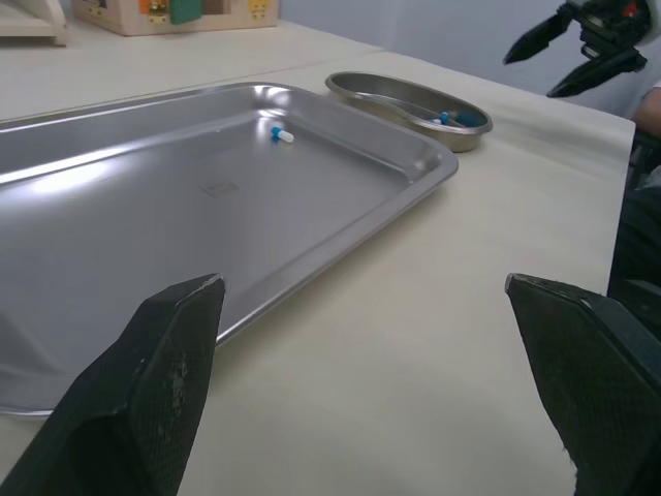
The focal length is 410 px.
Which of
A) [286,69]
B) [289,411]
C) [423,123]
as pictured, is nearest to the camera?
[289,411]

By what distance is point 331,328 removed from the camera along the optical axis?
0.580ft

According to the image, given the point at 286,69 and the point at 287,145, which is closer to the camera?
the point at 287,145

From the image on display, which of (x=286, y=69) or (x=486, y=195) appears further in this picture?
(x=286, y=69)

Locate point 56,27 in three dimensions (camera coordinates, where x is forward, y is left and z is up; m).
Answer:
(0.432, 0.299, 0.240)

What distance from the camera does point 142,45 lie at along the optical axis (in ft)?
1.651

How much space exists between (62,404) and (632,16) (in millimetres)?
494

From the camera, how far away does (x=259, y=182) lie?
27.0cm

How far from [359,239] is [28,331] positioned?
0.453 feet

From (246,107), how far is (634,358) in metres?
0.355

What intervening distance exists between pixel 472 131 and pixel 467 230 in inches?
5.37

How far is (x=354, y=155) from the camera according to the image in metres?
0.328

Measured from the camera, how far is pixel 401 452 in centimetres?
13.6

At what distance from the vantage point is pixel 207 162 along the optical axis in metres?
0.282

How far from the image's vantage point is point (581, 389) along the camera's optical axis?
7.3 centimetres

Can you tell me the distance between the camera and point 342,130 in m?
0.344

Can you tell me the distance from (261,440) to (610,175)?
41.6 centimetres

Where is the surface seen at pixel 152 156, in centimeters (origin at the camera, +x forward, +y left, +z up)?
(27.8, 12.5, 6.4)

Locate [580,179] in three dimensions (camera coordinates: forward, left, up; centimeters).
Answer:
(37.3, -22.9, 6.5)

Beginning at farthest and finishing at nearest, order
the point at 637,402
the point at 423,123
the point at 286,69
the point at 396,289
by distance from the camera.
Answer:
the point at 286,69 → the point at 423,123 → the point at 396,289 → the point at 637,402

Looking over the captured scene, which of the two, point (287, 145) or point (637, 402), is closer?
point (637, 402)

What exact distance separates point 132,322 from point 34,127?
240 mm

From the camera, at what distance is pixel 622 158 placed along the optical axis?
440 millimetres
